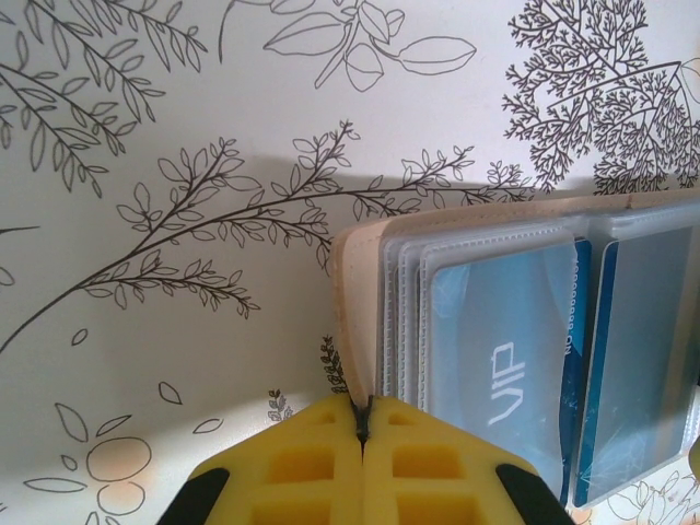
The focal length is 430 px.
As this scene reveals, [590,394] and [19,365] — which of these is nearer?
[19,365]

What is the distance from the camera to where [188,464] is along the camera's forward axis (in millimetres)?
100

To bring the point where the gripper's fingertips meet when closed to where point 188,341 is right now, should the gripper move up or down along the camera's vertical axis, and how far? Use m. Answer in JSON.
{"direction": "up", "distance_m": 0.017}

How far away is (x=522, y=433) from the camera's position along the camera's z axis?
112 mm

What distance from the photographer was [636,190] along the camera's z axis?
130mm

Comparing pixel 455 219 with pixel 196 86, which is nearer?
pixel 196 86

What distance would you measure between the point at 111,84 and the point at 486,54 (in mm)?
83

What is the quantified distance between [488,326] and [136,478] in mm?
88

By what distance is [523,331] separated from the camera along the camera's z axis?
0.10 metres

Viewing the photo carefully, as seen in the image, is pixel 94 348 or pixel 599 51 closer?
pixel 94 348

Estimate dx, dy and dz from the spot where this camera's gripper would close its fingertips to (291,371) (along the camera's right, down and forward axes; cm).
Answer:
(-1.7, -0.8, 1.0)

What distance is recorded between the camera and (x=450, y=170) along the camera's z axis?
10.7 cm

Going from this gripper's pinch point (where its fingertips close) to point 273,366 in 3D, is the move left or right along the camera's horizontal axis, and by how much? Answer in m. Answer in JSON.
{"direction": "left", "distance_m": 0.021}

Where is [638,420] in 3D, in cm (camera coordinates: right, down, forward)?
(9.0, 5.0, 13.4)

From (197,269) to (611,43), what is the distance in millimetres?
123

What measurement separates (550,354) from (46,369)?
0.381 ft

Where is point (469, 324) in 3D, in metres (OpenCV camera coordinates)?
(0.026, 0.014, 0.096)

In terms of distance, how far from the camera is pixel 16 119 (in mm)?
75

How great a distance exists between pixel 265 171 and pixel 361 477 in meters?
0.06

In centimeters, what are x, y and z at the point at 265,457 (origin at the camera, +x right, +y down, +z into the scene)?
(-1.4, 3.1, 6.7)

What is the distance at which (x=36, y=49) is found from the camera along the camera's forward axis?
74 mm

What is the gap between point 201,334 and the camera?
0.09m

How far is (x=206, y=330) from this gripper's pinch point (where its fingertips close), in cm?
4.0

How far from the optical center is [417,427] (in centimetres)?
7.5

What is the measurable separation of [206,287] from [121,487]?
0.05 metres
